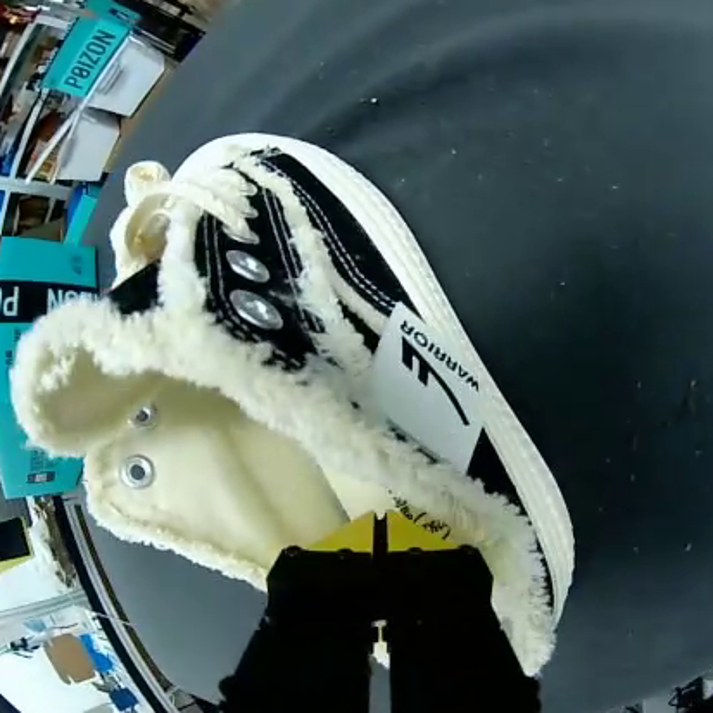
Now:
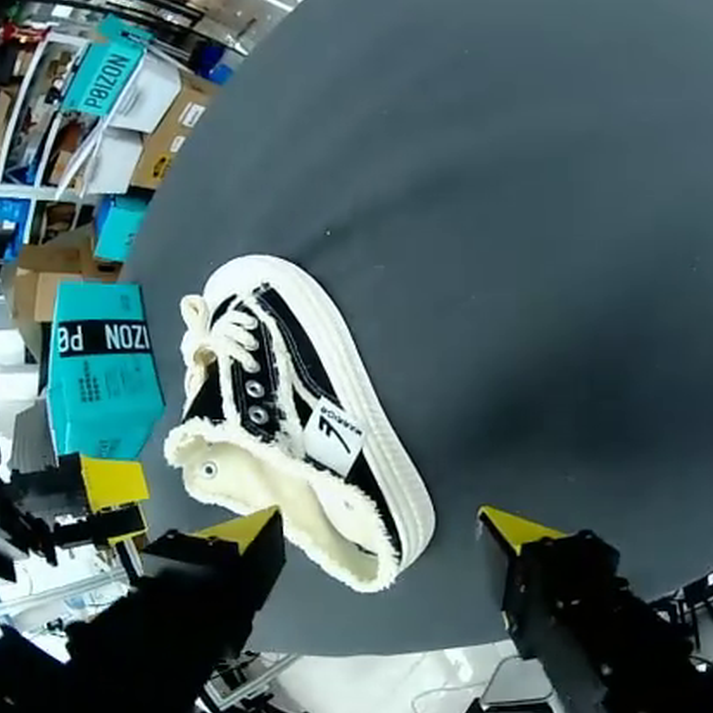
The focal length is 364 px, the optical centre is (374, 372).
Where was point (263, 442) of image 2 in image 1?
[275, 369]
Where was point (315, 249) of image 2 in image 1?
[348, 127]
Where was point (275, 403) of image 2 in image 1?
[296, 299]
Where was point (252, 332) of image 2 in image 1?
[247, 197]
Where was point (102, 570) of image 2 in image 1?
[61, 591]
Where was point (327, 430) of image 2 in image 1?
[420, 371]
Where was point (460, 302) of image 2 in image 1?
[608, 177]
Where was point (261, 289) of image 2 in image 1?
[265, 152]
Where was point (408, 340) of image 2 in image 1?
[528, 233]
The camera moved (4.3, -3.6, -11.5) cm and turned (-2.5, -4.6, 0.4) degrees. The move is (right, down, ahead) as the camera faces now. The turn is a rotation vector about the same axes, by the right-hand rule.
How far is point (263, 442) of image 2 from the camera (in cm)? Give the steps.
Match in image 1: (275, 369)
Lens distortion: small
Without the rotation = (275, 369) rotated by (2.5, 4.6, -0.4) degrees = (306, 354)
Shift in y = 354 - 442 = -88 px
Pixels from centre = 354 - 372 = -18 px
Depth = (focal length * move down - pixels from centre * move ahead) / shift = (364 * (-3.6) - (-18) * (-11.5)) / (-88) = (-1310.4 - 207) / (-88) = -1517.4 / (-88) = 17.2 cm
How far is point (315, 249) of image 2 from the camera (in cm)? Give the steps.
Match in image 1: (348, 127)
Lens distortion: too large to triangulate
Estimated depth ≈ 26.5 cm
